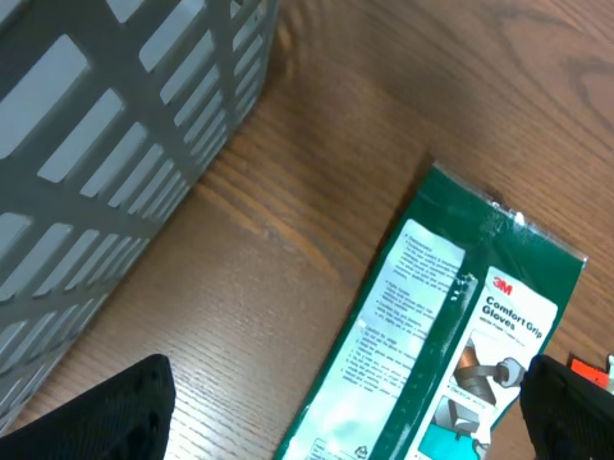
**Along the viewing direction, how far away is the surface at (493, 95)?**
32.0cm.

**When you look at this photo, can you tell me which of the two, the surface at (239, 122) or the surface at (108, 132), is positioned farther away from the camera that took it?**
The surface at (239, 122).

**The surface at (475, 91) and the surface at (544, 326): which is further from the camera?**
The surface at (475, 91).

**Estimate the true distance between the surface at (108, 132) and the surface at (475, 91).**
28.8cm.

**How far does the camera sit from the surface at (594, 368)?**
29.4cm.

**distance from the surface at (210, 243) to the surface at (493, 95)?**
24.6cm.

